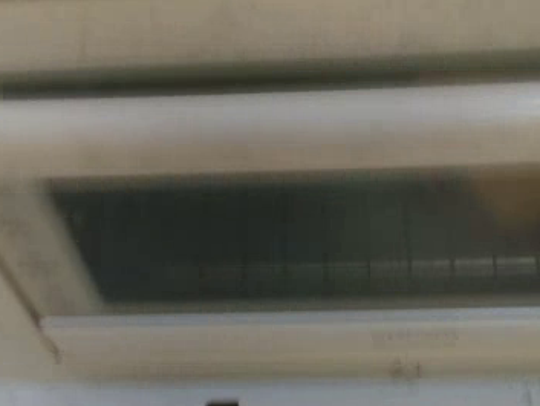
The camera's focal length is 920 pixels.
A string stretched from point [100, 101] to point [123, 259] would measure 7 inches.
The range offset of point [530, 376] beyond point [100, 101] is 10 inches.
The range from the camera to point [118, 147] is 11 inches.
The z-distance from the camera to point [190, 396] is 21 inches.
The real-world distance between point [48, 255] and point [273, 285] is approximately 4 inches.
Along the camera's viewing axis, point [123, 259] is 17 inches out.
